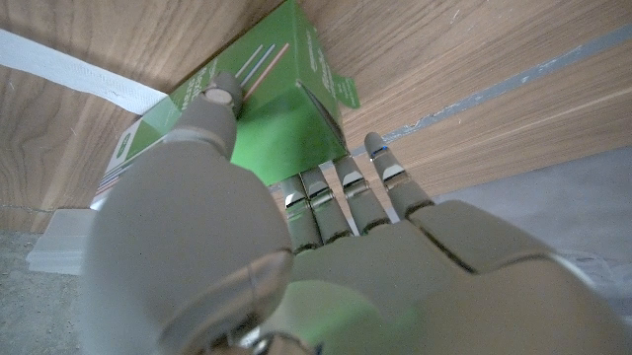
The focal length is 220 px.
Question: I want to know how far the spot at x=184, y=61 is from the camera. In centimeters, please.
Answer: Its depth is about 17.8 centimeters.

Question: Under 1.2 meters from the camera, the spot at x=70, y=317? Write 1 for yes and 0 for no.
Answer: 1

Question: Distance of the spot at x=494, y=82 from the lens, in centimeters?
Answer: Looks like 21.1 centimeters.

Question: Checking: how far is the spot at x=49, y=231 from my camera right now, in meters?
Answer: About 0.404 meters.

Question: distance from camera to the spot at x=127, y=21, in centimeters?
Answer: The camera is 15.0 centimeters from the spot at x=127, y=21.

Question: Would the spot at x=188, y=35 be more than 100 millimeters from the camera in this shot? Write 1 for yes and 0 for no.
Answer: 1

